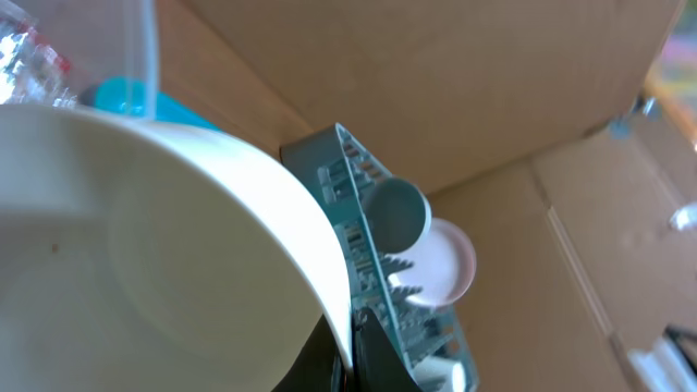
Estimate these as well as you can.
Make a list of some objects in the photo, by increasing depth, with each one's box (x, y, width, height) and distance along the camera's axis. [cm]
blue plastic object: [90, 77, 130, 55], 30.3 cm
teal dish rack: [281, 124, 198, 268], 53.0 cm
white cup: [413, 356, 53, 36], 62.2 cm
pink plate: [388, 218, 88, 89], 76.4 cm

